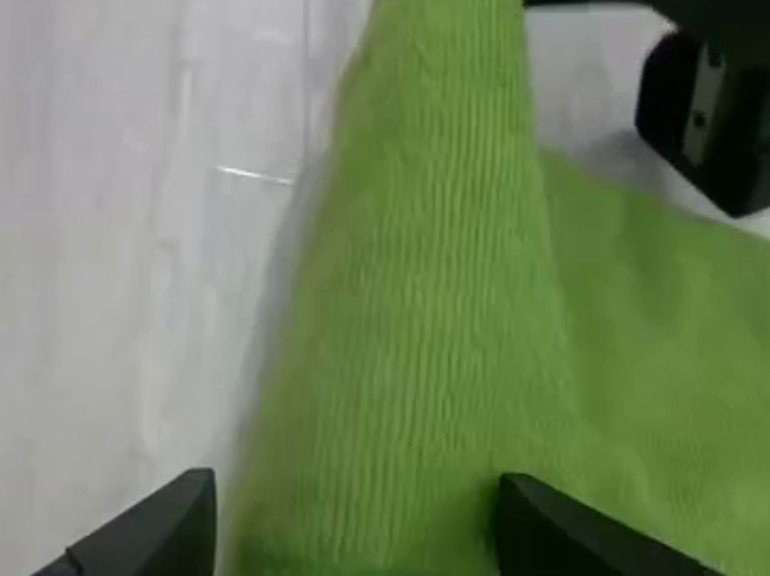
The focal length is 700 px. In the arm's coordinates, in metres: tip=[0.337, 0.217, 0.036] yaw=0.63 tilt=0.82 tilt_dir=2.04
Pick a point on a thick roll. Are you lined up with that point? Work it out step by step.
Thick roll: pixel (412, 353)
Going straight down, the gripper lands at: (360, 497)
Offset right in the picture ~ 0.010 m
Offset up in the picture ~ 0.026 m
Picture right, in the arm's axes = (cos(yaw), sin(yaw)) = (cos(0.63), sin(0.63)) = (0.808, 0.589)
Picture up, in the arm's axes = (-sin(yaw), cos(yaw)) = (-0.589, 0.808)
Move = offset right * picture right + offset up * picture up = 0.010 * (0.808, 0.589) + 0.026 * (-0.589, 0.808) = (-0.007, 0.027) m
Target = tip + move = (0.337, 0.217) + (-0.007, 0.027) = (0.330, 0.244) m
Distance to move = sqrt((-0.007)**2 + 0.027**2) = 0.028 m
Lined up (within 0.02 m)? 0.028 >= 0.02, so no
